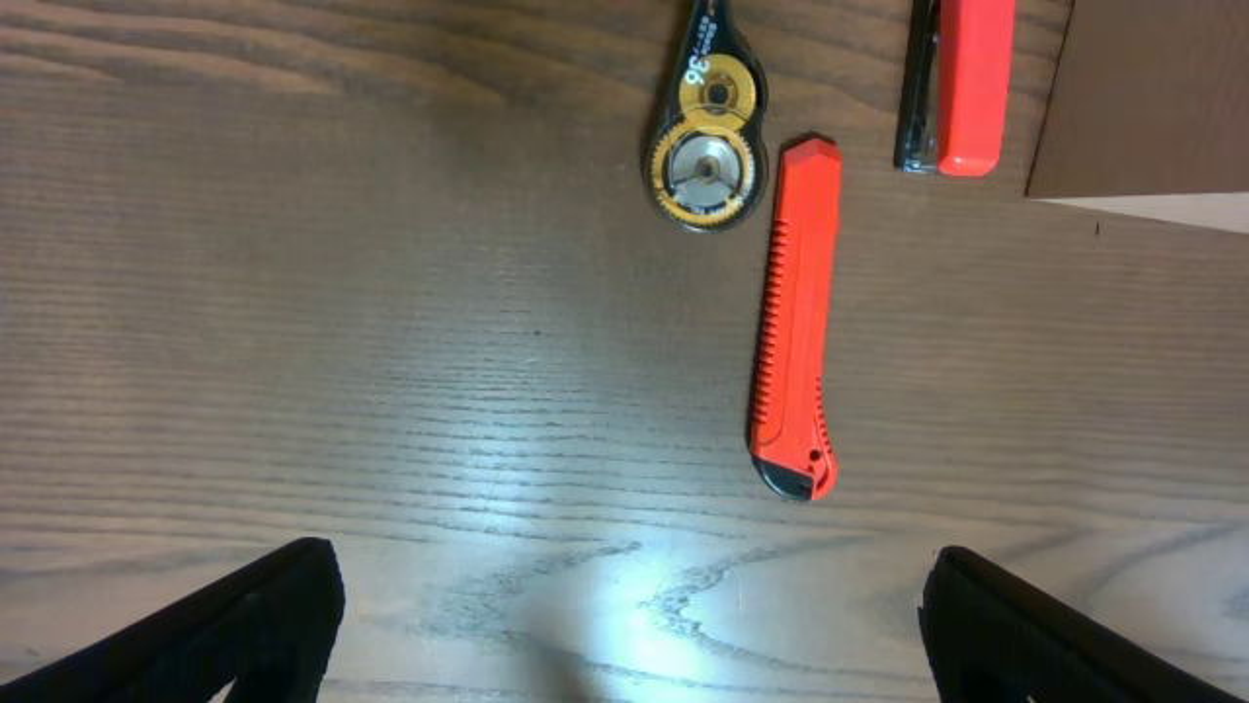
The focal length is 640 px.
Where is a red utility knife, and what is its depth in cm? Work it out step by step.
Location: (791, 448)
Edge pixels: (792, 496), (797, 145)
Size in the image = √((797 - 792)² + (496 - 145)²) = 351 px
Real size ≈ 14.4 cm
Distance = focal length · real size / size in the image = 640 · 14.4 / 351 = 26.3 cm
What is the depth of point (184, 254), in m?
0.238
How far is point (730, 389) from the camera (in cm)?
27.4
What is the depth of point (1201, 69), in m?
0.205
